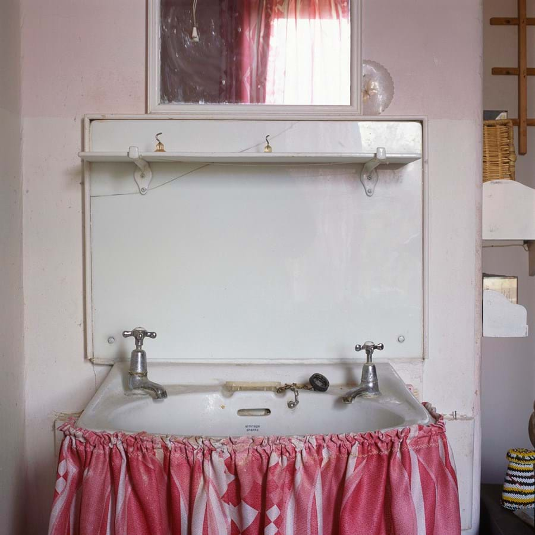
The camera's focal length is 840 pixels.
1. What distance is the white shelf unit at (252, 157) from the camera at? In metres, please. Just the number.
1.4
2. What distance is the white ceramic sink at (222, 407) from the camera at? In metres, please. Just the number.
1.5
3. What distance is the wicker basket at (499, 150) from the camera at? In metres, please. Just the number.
1.6
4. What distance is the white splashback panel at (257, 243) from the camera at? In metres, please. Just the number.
1.5
